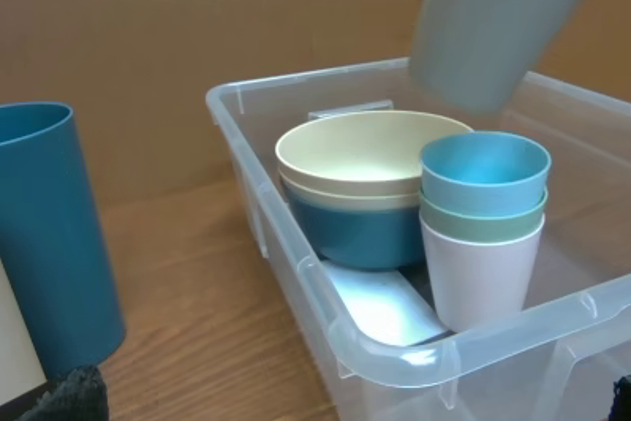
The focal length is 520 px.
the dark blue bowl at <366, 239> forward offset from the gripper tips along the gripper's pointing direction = 264 mm.
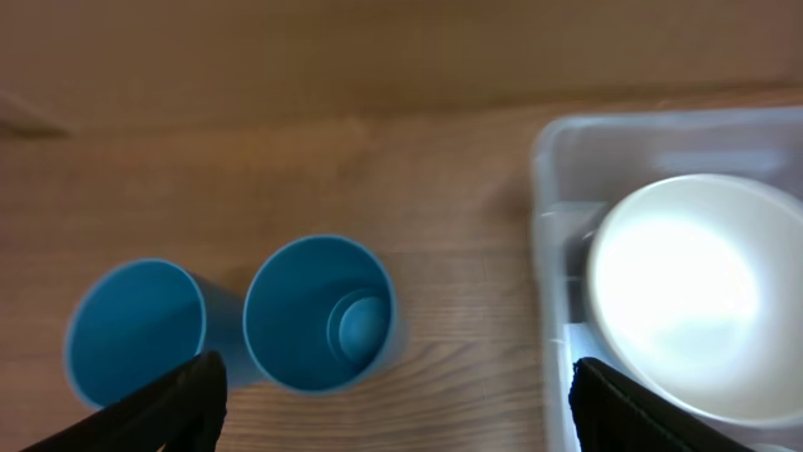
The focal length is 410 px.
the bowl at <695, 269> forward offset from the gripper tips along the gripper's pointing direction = 192 mm.
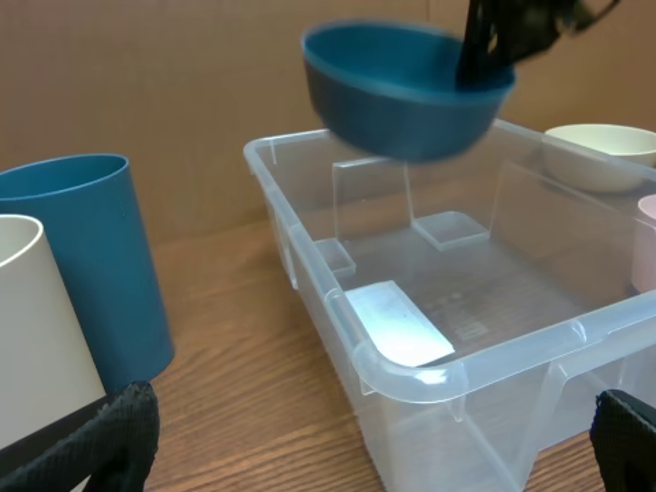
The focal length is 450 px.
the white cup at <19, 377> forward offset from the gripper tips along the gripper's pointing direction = 87 mm.
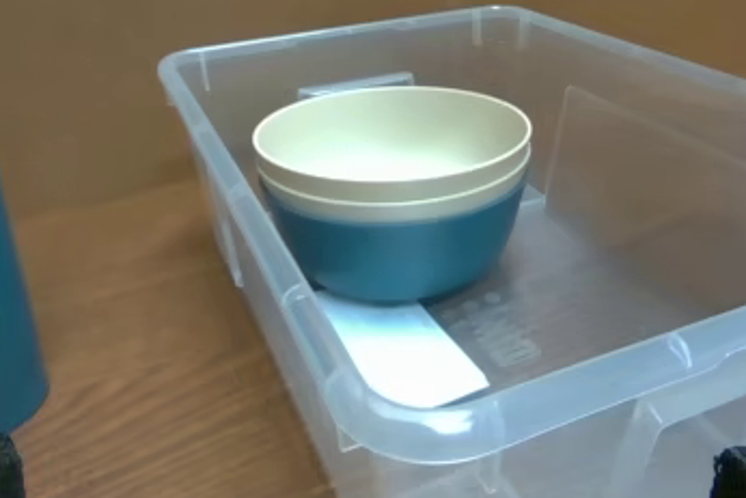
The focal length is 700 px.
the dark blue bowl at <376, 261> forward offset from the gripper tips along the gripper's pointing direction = 264 mm.
